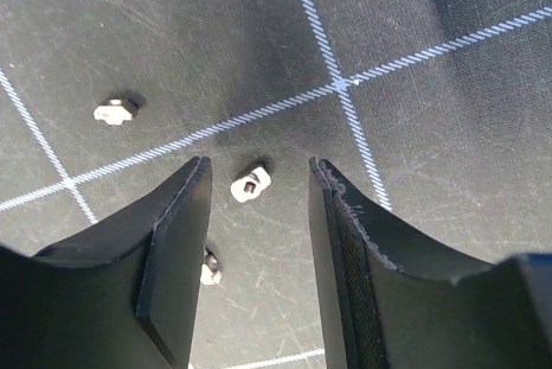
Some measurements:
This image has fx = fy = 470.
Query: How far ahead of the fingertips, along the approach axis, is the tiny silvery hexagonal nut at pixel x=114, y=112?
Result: Approximately 1.7 centimetres.
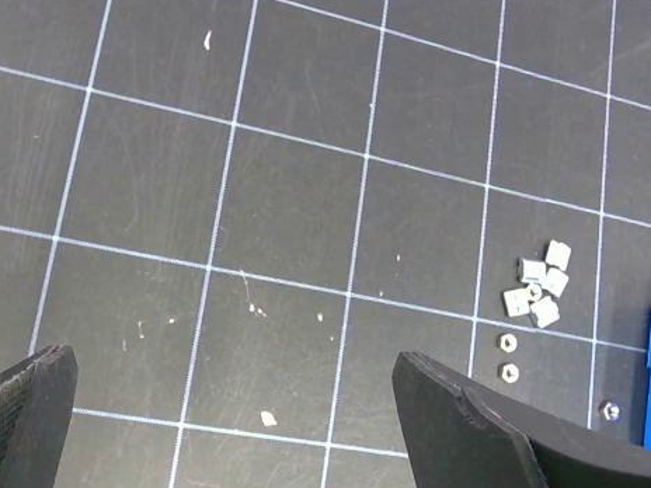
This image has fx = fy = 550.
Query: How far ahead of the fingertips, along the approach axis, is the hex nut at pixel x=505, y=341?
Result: Approximately 15.9 centimetres.
